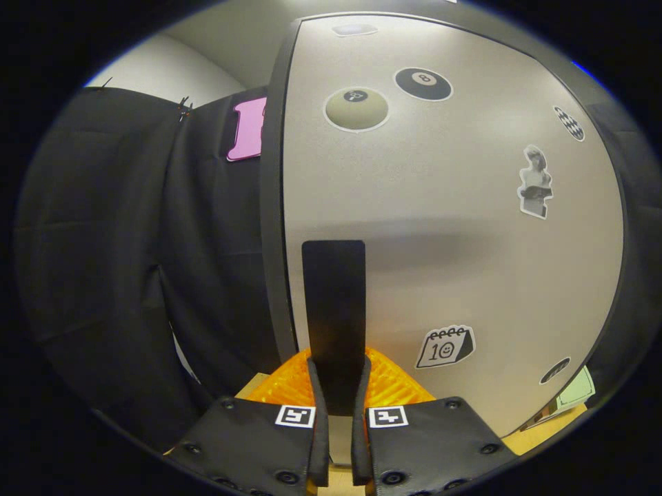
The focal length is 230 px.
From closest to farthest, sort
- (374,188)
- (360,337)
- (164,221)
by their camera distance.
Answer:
(360,337) < (374,188) < (164,221)

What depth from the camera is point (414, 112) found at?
12.0cm

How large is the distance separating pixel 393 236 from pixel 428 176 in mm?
51

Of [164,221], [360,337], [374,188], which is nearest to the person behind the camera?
[360,337]

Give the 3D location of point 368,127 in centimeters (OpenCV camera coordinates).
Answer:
(2.5, -9.4, 12.7)

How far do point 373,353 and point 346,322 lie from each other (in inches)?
1.46

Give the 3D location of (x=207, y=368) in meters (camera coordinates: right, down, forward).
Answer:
(-0.482, 0.519, 0.621)

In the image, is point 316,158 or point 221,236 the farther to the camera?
point 221,236

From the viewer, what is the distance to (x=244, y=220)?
1.977 feet

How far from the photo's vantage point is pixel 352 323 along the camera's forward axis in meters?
0.107

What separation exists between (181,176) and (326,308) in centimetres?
80.5

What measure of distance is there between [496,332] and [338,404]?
13.5cm

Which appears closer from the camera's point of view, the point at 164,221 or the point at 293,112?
the point at 293,112

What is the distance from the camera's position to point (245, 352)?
2.130 ft

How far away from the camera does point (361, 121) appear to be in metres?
0.127

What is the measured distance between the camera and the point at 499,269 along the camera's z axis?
121 mm

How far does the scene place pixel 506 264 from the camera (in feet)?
0.392

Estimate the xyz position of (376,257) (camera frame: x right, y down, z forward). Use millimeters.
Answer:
(28, 7, 134)

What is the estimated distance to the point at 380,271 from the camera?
0.135 m

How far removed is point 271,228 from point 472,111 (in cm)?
18.5

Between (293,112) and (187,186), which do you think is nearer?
(293,112)

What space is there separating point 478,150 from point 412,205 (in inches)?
2.88

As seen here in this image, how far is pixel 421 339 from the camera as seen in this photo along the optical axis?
0.135m
